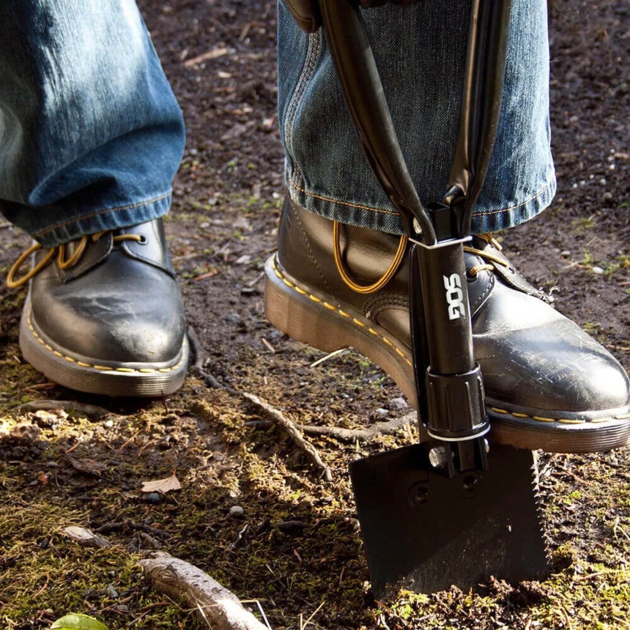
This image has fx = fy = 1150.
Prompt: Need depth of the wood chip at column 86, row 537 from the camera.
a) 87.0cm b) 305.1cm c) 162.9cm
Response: a) 87.0cm

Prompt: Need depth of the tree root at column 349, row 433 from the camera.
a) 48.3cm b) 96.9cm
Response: b) 96.9cm

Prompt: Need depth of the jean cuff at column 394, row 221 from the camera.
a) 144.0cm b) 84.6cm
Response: b) 84.6cm

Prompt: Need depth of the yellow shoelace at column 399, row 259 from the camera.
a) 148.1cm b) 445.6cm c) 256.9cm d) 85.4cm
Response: d) 85.4cm

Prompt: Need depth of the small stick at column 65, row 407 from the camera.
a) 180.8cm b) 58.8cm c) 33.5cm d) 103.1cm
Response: d) 103.1cm

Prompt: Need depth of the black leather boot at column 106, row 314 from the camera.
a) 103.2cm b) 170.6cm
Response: a) 103.2cm

